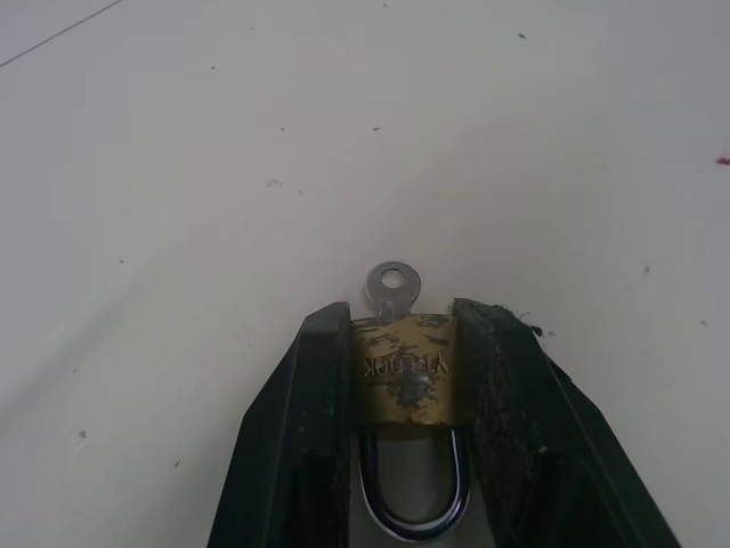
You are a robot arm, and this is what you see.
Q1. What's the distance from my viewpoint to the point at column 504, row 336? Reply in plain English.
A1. It's roughly 7.4 centimeters from the lens.

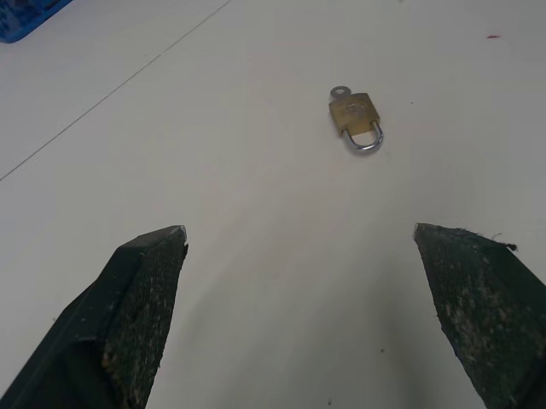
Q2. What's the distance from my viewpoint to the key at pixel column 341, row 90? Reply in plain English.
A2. It's roughly 21.1 centimeters from the lens.

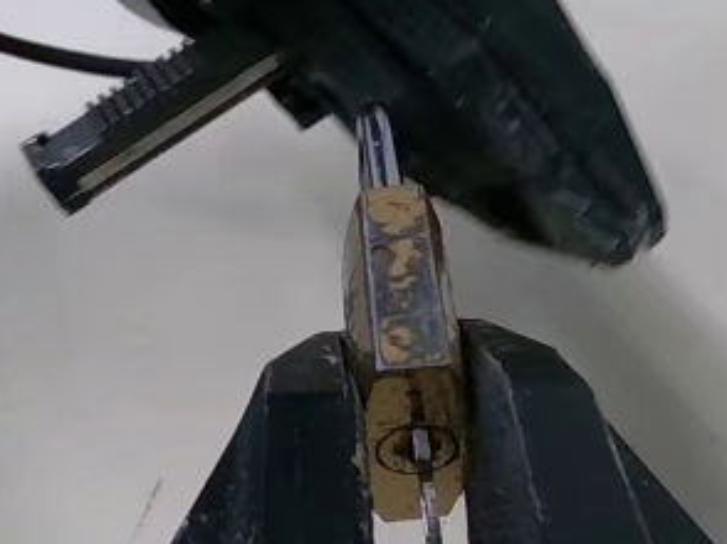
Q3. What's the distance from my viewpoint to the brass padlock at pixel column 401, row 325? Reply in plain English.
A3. It's roughly 9.3 centimeters from the lens.

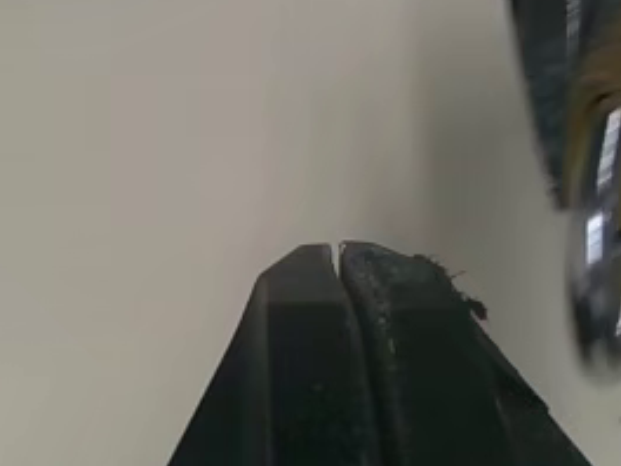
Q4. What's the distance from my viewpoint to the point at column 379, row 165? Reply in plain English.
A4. It's roughly 28.9 centimeters from the lens.

